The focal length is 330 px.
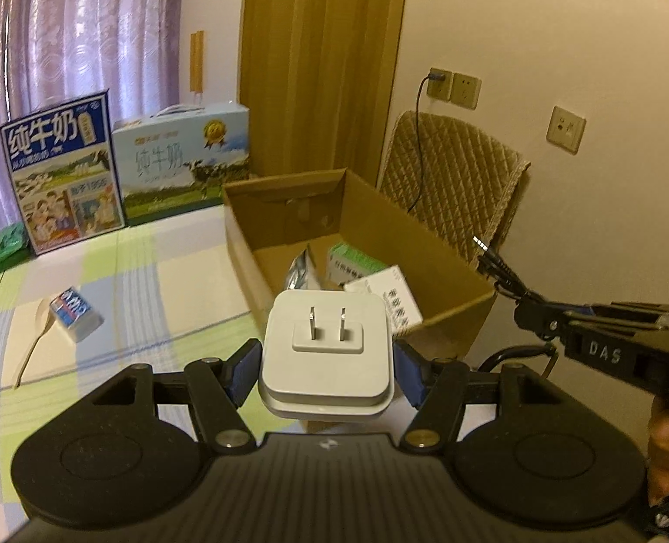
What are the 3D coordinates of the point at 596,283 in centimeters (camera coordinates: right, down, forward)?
(62.7, 3.2, 58.9)

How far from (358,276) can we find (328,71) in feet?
2.04

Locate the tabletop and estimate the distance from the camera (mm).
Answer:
[156,302], 422 mm

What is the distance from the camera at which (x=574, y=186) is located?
57.5 cm

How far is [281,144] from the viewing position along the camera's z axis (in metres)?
0.81

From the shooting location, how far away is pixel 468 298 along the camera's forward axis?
34.6 centimetres

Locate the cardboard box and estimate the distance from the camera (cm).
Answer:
(366, 215), 50.7 cm

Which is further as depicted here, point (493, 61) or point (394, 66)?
point (394, 66)

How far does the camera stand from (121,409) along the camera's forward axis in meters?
0.06

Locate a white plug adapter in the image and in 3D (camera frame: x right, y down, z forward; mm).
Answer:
(328,336), at (-3, 28, 136)

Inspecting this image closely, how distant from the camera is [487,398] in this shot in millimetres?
87

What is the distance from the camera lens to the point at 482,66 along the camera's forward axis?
0.65 meters

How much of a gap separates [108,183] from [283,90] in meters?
0.47

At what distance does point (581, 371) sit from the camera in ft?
2.15

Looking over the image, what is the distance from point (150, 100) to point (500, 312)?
5.203 feet

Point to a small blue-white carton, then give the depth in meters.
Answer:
[73,313], 0.336 meters

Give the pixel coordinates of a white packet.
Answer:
[389,297]

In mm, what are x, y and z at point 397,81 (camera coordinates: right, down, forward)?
(201, -597, 886)

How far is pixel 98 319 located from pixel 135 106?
121.2cm

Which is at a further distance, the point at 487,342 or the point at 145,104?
the point at 145,104

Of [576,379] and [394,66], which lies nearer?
[576,379]

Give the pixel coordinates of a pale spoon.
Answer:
(43,323)

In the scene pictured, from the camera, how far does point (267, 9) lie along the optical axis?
1.825ft
